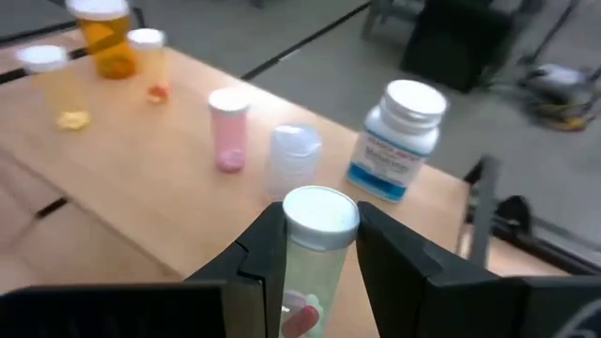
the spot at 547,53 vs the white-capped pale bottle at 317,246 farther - The spot at 547,53
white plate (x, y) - Not in view
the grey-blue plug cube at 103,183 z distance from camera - Not in frame
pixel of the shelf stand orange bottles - 114,34
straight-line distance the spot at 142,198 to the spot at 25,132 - 121 mm
